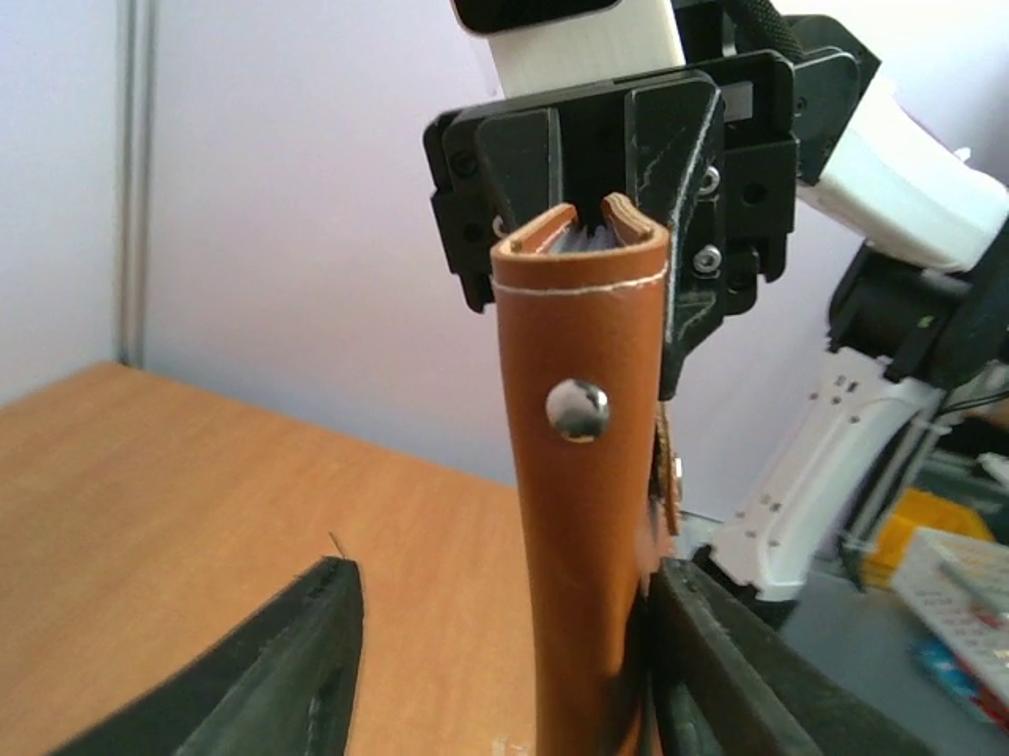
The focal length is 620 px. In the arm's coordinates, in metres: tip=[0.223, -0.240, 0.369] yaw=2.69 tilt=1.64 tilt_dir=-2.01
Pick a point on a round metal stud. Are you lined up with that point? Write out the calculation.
Round metal stud: pixel (576, 402)
Spot straight below the gripper: (503, 591)
Offset right in the picture ≈ -0.002 m
Offset up in the picture ≈ -0.019 m, ignoring height (the point only appears above the landing spot because of the viewpoint)
Picture right, in the arm's axes = (cos(yaw), sin(yaw)) = (cos(2.69), sin(2.69)) = (-0.900, 0.436)
Picture up, in the arm's axes = (-sin(yaw), cos(yaw)) = (-0.436, -0.900)
Move = offset right × picture right + offset up × picture up = -0.002 × (-0.900, 0.436) + (-0.019) × (-0.436, -0.900) = (0.010, 0.016) m
New position = tip + move = (0.223, -0.240) + (0.010, 0.016) = (0.233, -0.224) m
Distance to move = √(0.010² + 0.016²) = 0.019 m
Lined up (within 0.02 m)? 0.019 < 0.02, so yes
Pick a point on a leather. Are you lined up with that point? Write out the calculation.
Leather: pixel (579, 314)
Spot straight below the gripper: (503, 591)
Offset right in the picture ≈ -0.004 m
Offset up in the picture ≈ -0.017 m, ignoring height (the point only appears above the landing spot because of the viewpoint)
Picture right, in the arm's axes = (cos(yaw), sin(yaw)) = (cos(2.69), sin(2.69)) = (-0.900, 0.436)
Picture up, in the arm's axes = (-sin(yaw), cos(yaw)) = (-0.436, -0.900)
Move = offset right × picture right + offset up × picture up = -0.004 × (-0.900, 0.436) + (-0.017) × (-0.436, -0.900) = (0.011, 0.014) m
New position = tip + move = (0.223, -0.240) + (0.011, 0.014) = (0.234, -0.226) m
Distance to move = √(0.011² + 0.014²) = 0.018 m
Lined up (within 0.02 m)? 0.018 < 0.02, so yes
